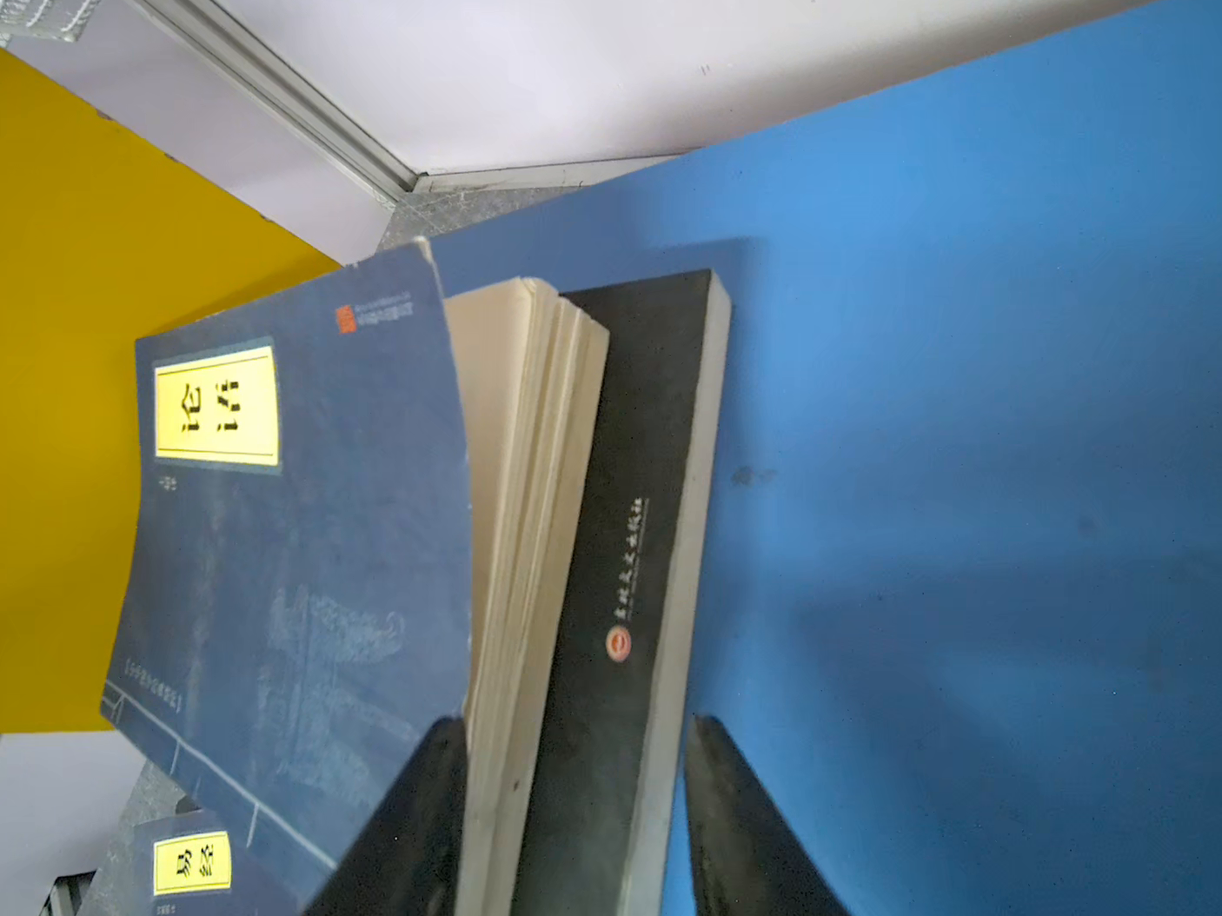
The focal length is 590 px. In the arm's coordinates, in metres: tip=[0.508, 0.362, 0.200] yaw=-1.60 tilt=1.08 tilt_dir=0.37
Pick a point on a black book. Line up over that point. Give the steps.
Black book: pixel (606, 768)
Going straight down, the gripper lands at: (641, 750)
Error right in the picture ≈ -0.008 m
Error up in the picture ≈ -0.002 m
Picture right, in the arm's axes = (cos(yaw), sin(yaw)) = (cos(-1.60), sin(-1.60)) = (-0.029, -1.000)
Picture up, in the arm's axes = (-sin(yaw), cos(yaw)) = (1.000, -0.029)
Move = error right × picture right + error up × picture up = -0.008 × (-0.029, -1.000) + (-0.002) × (1.000, -0.029) = (-0.002, 0.008) m
New position = tip + move = (0.508, 0.362) + (-0.002, 0.008) = (0.506, 0.370) m
Distance to move = √((-0.002)² + 0.008²) = 0.008 m
Lined up before moving (within 0.02 m)? 0.008 < 0.02, so yes
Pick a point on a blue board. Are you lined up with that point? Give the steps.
Blue board: pixel (1046, 660)
Going straight down, the gripper lands at: (641, 750)
Error right in the picture ≈ 0.067 m
Error up in the picture ≈ 0.012 m
Picture right, in the arm's axes = (cos(yaw), sin(yaw)) = (cos(-1.60), sin(-1.60)) = (-0.029, -1.000)
Picture up, in the arm's axes = (-sin(yaw), cos(yaw)) = (1.000, -0.029)
Move = error right × picture right + error up × picture up = 0.067 × (-0.029, -1.000) + 0.012 × (1.000, -0.029) = (0.010, -0.067) m
New position = tip + move = (0.508, 0.362) + (0.010, -0.067) = (0.518, 0.295) m
Distance to move = √(0.010² + (-0.067)²) = 0.068 m
Lined up (within 0.02 m)? 0.068 ≥ 0.02, so no
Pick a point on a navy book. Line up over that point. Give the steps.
Navy book: pixel (288, 670)
Going straight down, the gripper lands at: (641, 750)
Error right in the picture ≈ -0.084 m
Error up in the picture ≈ 0.017 m
Picture right, in the arm's axes = (cos(yaw), sin(yaw)) = (cos(-1.60), sin(-1.60)) = (-0.029, -1.000)
Picture up, in the arm's axes = (-sin(yaw), cos(yaw)) = (1.000, -0.029)
Move = error right × picture right + error up × picture up = -0.084 × (-0.029, -1.000) + 0.017 × (1.000, -0.029) = (0.019, 0.084) m
New position = tip + move = (0.508, 0.362) + (0.019, 0.084) = (0.527, 0.446) m
Distance to move = √(0.019² + 0.084²) = 0.086 m
Lined up before moving (within 0.02 m)? 0.086 ≥ 0.02, so no
